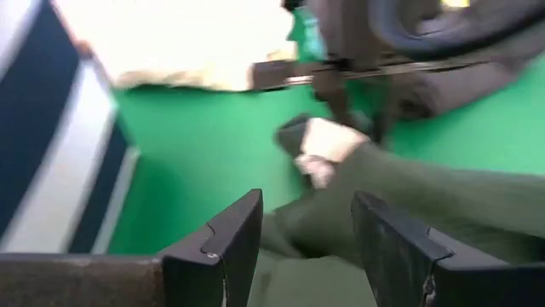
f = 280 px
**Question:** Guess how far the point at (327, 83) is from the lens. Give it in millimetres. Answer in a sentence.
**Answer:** From the viewpoint of this photo, the point at (327, 83) is 215 millimeters away.

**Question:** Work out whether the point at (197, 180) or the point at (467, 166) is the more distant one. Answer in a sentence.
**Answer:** Measured from the camera, the farther of the point at (197, 180) and the point at (467, 166) is the point at (197, 180).

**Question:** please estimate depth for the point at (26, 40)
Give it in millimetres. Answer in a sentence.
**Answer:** The range from the camera to the point at (26, 40) is 178 millimeters.

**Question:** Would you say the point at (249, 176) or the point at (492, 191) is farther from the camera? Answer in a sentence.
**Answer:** Between the point at (249, 176) and the point at (492, 191), the greater distance from the camera belongs to the point at (249, 176).

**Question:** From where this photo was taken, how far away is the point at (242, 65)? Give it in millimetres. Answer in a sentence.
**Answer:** The point at (242, 65) has a depth from the camera of 400 millimeters.

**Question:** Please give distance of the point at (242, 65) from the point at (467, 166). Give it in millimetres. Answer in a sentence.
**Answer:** The real-world distance between the point at (242, 65) and the point at (467, 166) is approximately 311 millimeters.

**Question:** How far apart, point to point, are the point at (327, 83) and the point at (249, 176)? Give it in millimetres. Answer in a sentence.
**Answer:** Between the point at (327, 83) and the point at (249, 176), the distance is 163 millimeters.

